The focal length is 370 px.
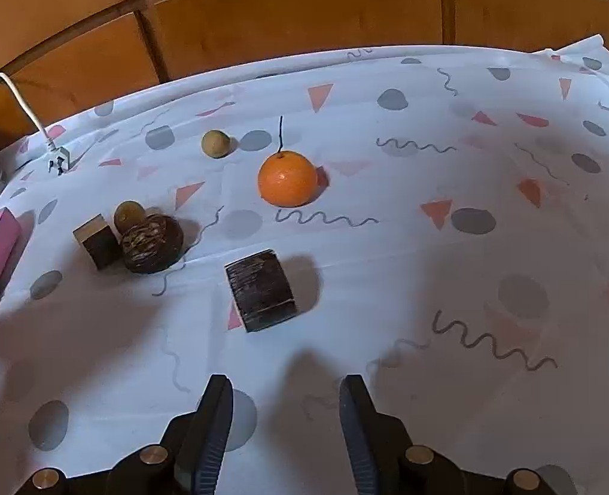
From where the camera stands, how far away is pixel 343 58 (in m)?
0.433

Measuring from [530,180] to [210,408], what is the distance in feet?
0.902

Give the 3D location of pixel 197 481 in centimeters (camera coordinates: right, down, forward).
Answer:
(-2.3, 5.0, 6.6)

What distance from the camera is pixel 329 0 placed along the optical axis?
0.390 m

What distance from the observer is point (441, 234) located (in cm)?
21.9

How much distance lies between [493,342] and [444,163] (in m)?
0.160

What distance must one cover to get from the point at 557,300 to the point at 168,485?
20.4cm

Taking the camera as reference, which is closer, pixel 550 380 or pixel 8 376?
pixel 550 380

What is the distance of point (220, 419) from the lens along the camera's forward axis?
94 mm

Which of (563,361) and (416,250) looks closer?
(563,361)

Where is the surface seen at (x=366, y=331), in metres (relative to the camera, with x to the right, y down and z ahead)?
(0.031, 0.041, 0.177)

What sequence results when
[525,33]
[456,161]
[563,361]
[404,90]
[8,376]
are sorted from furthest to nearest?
[525,33], [404,90], [456,161], [8,376], [563,361]

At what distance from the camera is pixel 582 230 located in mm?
204

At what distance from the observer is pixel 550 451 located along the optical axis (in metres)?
0.114

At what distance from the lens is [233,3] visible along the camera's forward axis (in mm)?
383

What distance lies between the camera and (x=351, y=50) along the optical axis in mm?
428

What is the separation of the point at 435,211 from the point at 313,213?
82 millimetres

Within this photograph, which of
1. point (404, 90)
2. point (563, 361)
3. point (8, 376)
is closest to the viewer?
point (563, 361)

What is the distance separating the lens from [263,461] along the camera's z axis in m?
0.134

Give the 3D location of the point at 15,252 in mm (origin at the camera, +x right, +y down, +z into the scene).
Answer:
(-273, -3, 272)

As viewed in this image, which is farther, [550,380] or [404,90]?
[404,90]

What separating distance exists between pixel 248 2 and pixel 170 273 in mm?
365

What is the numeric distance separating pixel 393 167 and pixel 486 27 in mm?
345
